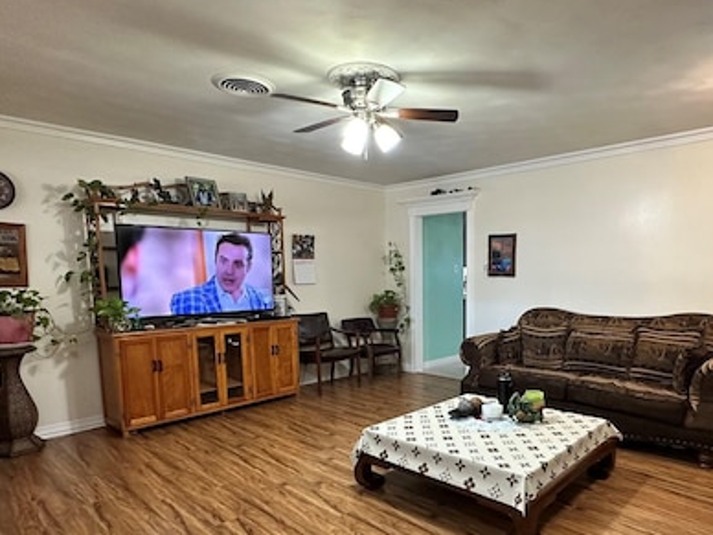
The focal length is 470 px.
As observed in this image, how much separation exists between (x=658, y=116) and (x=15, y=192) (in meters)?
4.80

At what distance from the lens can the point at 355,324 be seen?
5.98 m

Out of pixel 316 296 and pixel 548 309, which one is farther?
pixel 316 296

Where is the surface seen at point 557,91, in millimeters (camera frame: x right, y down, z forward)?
(1267, -1074, 2902)

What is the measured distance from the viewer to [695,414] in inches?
105

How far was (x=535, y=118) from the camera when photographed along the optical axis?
11.3 ft

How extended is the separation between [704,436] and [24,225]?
5.15 m

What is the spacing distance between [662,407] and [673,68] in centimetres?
208

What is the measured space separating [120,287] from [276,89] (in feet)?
7.30

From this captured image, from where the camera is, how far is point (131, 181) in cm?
464

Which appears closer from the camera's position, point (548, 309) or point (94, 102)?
point (94, 102)

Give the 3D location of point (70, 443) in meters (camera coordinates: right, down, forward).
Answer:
(-2.14, 1.40, 3.92)

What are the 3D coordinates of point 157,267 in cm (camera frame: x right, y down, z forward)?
(-163, 5, 442)

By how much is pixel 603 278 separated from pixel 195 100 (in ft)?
11.8

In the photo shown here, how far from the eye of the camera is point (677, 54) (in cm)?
235

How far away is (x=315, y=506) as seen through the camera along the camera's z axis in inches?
102

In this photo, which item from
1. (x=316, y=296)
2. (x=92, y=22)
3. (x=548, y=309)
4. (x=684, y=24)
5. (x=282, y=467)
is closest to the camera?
(x=684, y=24)

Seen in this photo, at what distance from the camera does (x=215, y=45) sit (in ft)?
8.58

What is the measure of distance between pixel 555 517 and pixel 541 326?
227cm

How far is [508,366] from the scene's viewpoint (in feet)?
12.9

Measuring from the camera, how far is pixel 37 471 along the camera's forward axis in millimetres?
3385

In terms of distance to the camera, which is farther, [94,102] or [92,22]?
[94,102]

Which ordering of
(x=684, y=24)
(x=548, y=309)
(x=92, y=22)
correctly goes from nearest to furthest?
(x=684, y=24)
(x=92, y=22)
(x=548, y=309)
